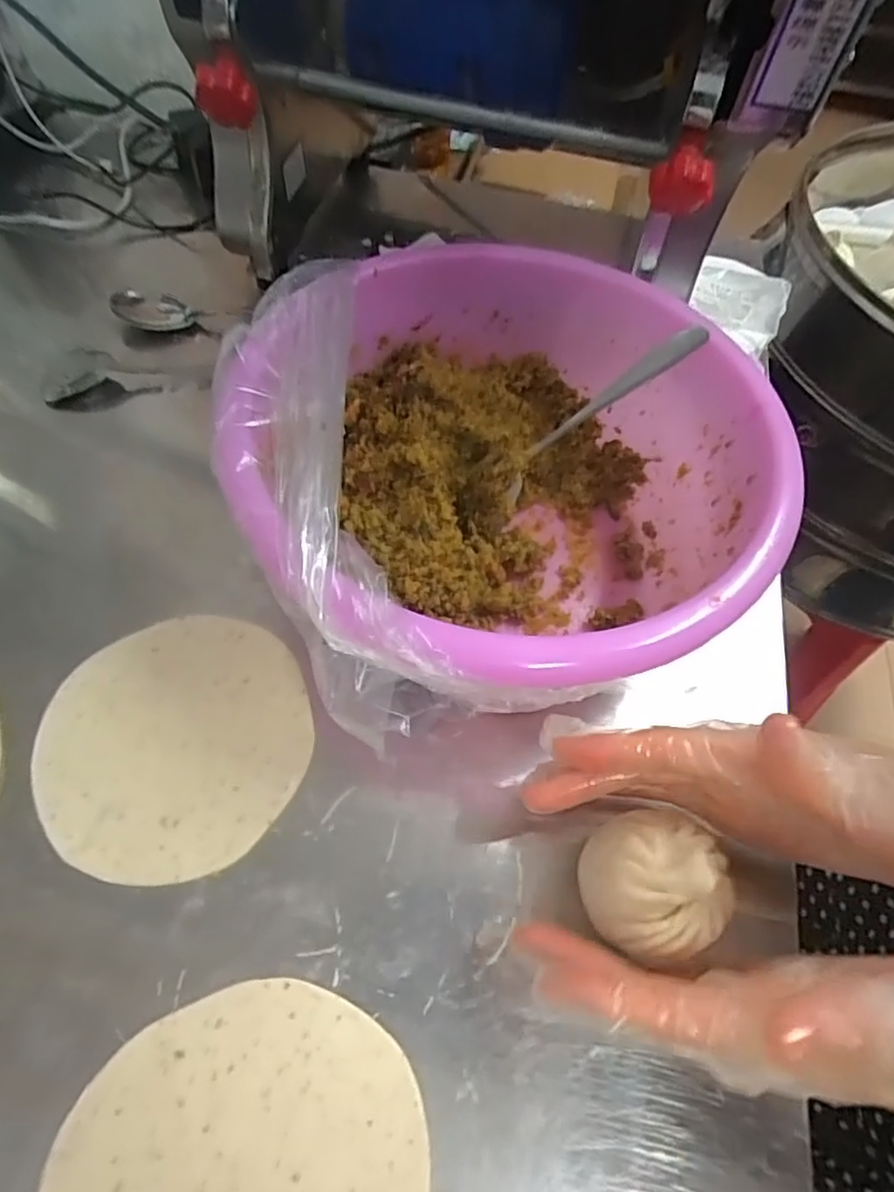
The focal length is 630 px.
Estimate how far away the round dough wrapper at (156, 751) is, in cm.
31.4
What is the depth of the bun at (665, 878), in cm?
25.3
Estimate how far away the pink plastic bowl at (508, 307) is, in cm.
33.9
